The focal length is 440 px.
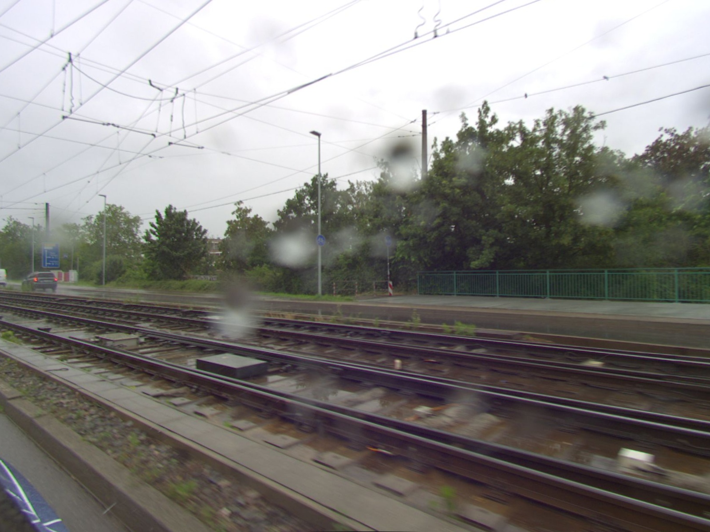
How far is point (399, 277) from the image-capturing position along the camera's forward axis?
89.6 feet

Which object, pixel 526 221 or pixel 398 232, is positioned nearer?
pixel 526 221

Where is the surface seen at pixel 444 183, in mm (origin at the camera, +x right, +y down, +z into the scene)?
(4633, -4103, 22570)

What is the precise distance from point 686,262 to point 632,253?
4.91 metres

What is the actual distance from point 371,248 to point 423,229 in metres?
5.03

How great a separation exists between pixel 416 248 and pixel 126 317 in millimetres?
16024

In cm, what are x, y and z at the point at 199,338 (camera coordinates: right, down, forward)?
(-360, 162, 1039)

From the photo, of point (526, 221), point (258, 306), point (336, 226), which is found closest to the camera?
point (526, 221)

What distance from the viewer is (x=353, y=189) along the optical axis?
2201 inches

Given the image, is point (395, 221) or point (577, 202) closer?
point (577, 202)

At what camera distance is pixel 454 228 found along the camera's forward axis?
23.1 m

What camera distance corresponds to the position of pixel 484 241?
873 inches

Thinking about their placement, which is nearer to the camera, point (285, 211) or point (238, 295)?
point (238, 295)

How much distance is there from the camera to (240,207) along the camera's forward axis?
49552 mm

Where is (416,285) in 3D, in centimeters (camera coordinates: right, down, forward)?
(409, 126, 2891)

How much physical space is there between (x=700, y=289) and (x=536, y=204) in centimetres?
858

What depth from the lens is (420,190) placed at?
25.0 meters

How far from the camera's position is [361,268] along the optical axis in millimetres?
29562

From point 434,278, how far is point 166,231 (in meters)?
22.0

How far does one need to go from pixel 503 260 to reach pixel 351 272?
434 inches

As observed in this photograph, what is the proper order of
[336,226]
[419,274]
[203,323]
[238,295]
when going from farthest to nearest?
[336,226] → [238,295] → [419,274] → [203,323]

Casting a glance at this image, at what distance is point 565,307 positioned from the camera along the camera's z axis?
55.7 ft

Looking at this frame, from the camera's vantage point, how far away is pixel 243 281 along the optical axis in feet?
156
